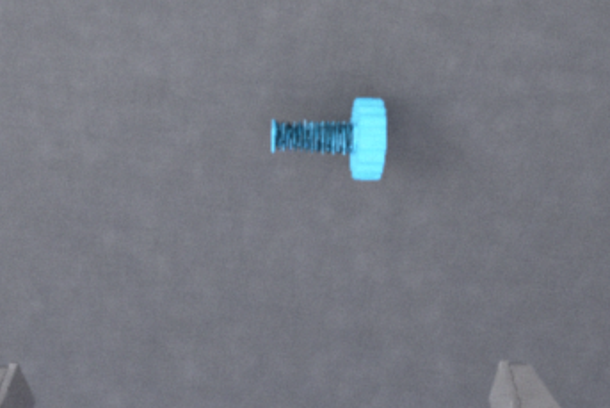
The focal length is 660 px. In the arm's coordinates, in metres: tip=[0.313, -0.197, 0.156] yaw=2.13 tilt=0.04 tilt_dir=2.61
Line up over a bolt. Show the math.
Bolt: pixel (342, 138)
Spot straight below the gripper: (274, 42)
Gap right in the picture ~ 0.022 m
Gap up in the picture ~ -0.028 m
Picture right, in the arm's axes = (cos(yaw), sin(yaw)) = (cos(2.13), sin(2.13)) = (-0.531, 0.848)
Picture up, in the arm's axes = (-sin(yaw), cos(yaw)) = (-0.848, -0.531)
Move = gap right * picture right + gap up * picture up = 0.022 * (-0.531, 0.848) + (-0.028) * (-0.848, -0.531) = (0.012, 0.034) m
New position = tip + move = (0.313, -0.197) + (0.012, 0.034) = (0.325, -0.163) m
Length of the move = sqrt(0.012**2 + 0.034**2) = 0.036 m
Lined up to begin with (within 0.02 m)? 0.036 >= 0.02, so no
